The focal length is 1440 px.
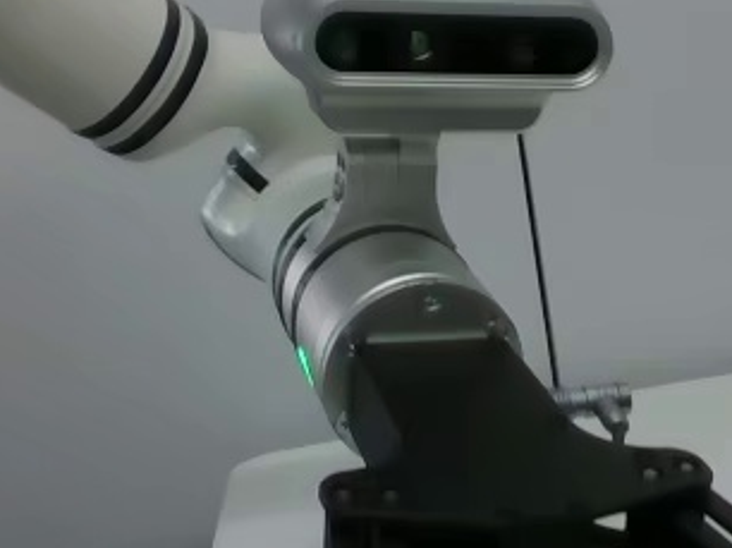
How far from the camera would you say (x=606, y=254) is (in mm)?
827

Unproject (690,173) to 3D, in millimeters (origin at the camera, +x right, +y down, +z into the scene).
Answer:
(185, -58, 819)

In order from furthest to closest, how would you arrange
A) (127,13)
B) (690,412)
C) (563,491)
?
(690,412)
(127,13)
(563,491)

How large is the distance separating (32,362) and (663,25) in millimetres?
407

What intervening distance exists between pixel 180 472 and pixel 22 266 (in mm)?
149

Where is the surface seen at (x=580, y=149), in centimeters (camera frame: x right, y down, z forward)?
(12.1, -7.1, 81.4)

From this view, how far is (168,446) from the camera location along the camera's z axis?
0.859m

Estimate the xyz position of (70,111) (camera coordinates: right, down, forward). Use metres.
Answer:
(-0.107, -0.059, 0.538)

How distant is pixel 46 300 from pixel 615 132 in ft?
1.105

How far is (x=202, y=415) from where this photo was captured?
33.64 inches

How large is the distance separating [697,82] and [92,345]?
0.376 meters

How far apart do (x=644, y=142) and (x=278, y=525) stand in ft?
0.973

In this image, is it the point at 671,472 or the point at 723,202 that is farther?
the point at 723,202

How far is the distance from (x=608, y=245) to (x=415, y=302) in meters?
0.390

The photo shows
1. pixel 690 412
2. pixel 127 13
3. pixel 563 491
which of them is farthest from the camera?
pixel 690 412

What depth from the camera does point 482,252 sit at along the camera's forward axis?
0.825m

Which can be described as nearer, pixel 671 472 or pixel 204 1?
pixel 671 472

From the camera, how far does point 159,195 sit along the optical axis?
2.715ft

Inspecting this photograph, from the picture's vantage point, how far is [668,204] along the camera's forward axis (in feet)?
2.698

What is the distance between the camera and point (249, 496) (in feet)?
2.567

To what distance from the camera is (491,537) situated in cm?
35.1

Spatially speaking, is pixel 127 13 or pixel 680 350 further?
pixel 680 350

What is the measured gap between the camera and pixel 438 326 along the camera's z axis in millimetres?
455
